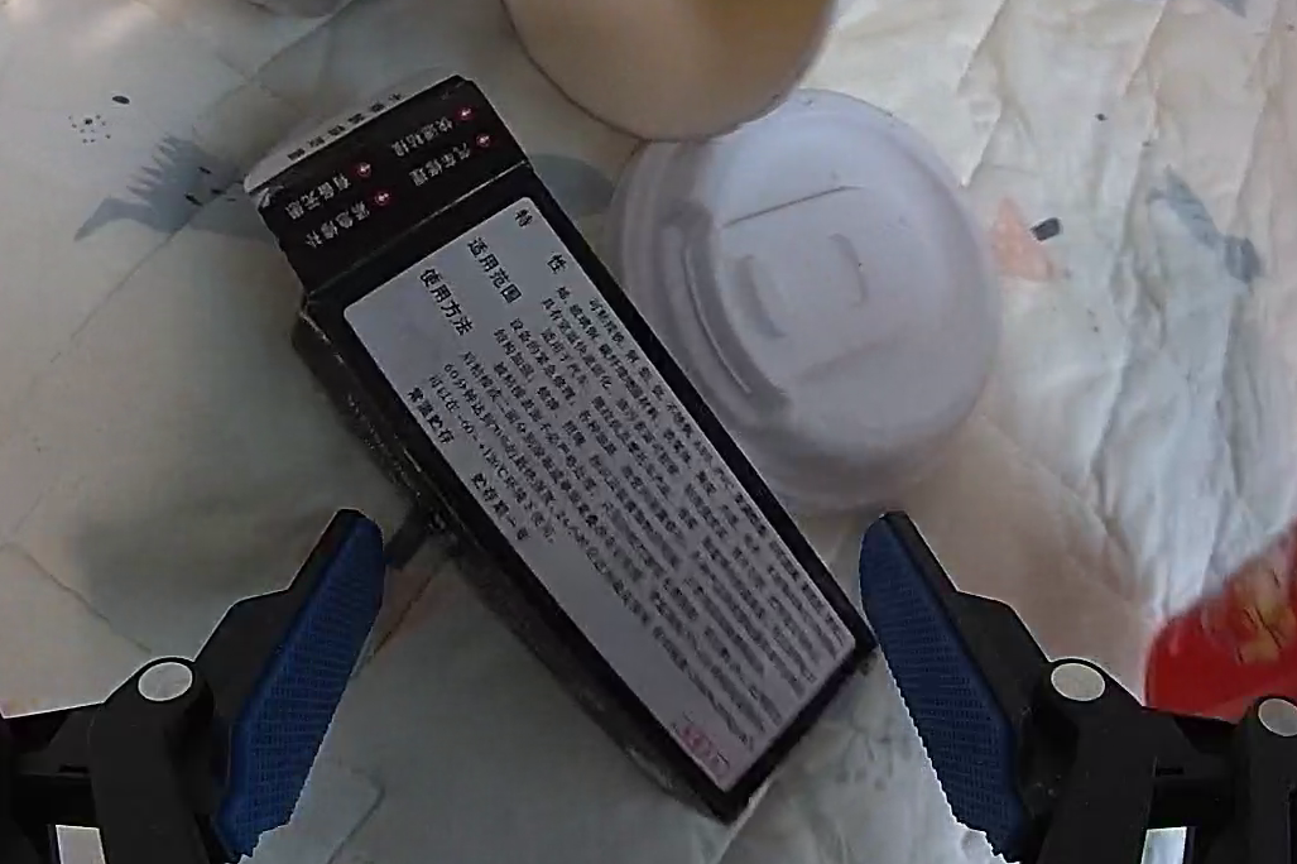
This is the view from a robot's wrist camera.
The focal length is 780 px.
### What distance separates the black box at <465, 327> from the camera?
around 11.7 cm

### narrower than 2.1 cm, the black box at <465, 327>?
no

